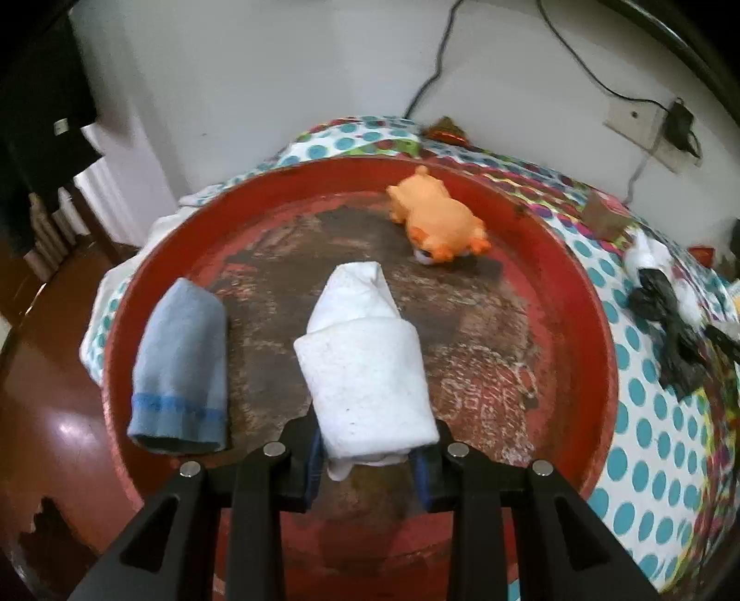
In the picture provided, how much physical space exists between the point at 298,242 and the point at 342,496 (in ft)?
0.61

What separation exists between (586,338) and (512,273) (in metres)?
0.08

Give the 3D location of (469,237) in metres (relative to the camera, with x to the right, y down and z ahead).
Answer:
(0.071, -0.055, 0.178)

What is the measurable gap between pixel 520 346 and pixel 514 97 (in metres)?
0.35

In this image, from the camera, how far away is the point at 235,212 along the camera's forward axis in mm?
221

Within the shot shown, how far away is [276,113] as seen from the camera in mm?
398

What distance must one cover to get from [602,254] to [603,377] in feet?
0.62

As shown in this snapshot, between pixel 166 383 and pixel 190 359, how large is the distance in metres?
0.02

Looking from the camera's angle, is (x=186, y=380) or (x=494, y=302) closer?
(x=186, y=380)

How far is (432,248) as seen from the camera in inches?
6.86

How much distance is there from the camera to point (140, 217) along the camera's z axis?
82.3 cm

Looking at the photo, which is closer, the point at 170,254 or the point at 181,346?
the point at 181,346

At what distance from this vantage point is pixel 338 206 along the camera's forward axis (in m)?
0.25

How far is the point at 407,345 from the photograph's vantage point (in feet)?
0.32

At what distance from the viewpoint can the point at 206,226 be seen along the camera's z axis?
204mm

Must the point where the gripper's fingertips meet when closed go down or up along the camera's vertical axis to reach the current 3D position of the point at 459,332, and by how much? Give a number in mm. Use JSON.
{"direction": "up", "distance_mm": 26}

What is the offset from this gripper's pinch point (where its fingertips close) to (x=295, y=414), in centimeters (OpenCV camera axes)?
(-3.8, 1.7, 1.4)

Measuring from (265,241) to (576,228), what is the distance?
326 millimetres

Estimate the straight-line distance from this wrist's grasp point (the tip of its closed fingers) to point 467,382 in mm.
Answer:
64

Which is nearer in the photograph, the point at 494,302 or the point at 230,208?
the point at 494,302

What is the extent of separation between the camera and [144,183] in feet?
2.14

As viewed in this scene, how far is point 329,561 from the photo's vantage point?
100 millimetres

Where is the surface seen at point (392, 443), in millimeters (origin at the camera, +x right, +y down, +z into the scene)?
(8, 38, 82)

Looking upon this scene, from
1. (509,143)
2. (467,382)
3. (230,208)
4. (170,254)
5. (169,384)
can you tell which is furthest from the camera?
(509,143)

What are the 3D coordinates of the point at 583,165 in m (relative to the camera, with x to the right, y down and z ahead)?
(0.333, -0.234, 0.288)

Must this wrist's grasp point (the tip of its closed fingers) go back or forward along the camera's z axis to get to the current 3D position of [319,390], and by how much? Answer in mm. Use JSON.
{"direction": "back", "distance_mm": 38}

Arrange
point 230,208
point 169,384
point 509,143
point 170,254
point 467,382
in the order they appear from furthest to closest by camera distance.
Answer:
point 509,143, point 230,208, point 170,254, point 467,382, point 169,384
